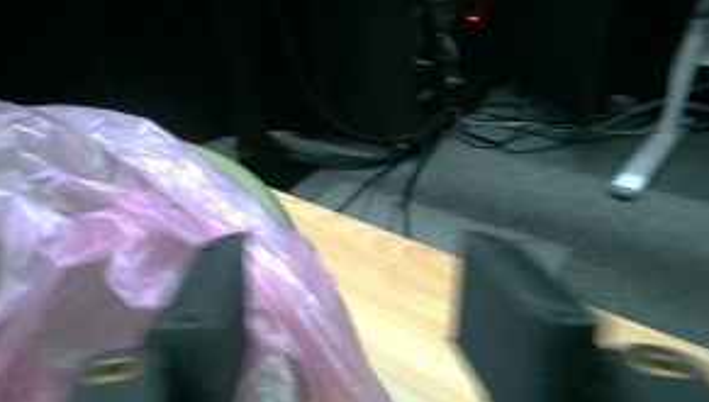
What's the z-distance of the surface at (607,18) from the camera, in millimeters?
around 1459 millimeters

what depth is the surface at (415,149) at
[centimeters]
around 179.2 centimeters

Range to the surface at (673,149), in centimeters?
around 169.6 centimeters

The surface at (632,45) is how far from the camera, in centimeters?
around 166.4 centimeters

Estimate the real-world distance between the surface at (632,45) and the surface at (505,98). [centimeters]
around 49.7 centimeters

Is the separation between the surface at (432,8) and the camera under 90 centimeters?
no

